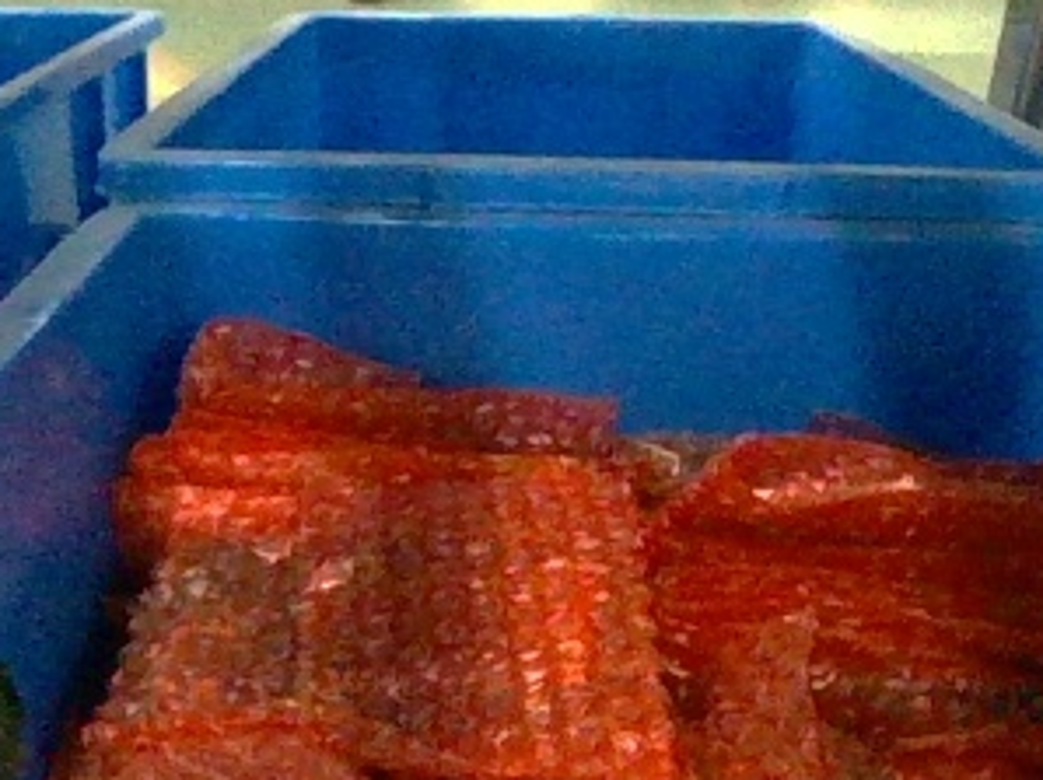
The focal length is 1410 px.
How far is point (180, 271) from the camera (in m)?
0.48
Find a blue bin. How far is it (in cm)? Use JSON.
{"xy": [358, 113], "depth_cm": 90.6}
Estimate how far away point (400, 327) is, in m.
0.49
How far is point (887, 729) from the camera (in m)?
0.37
